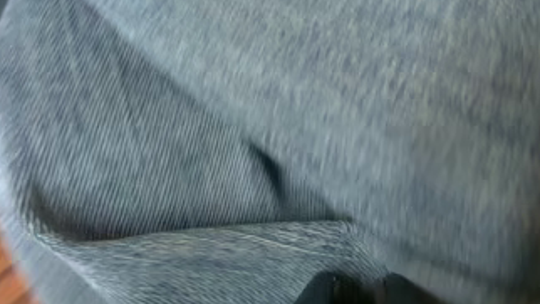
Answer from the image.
estimated depth of the spot at pixel [289, 101]	10 cm.
real distance the spot at pixel [289, 101] to the spot at pixel [195, 52]	2 cm.
range to the spot at pixel [347, 214]	9 cm.
distance from camera to the spot at pixel [98, 136]	12 cm.
the spot at pixel [57, 15] vs the spot at pixel [287, 286] farther	The spot at pixel [57, 15].
depth of the spot at pixel [195, 52]	10 cm.
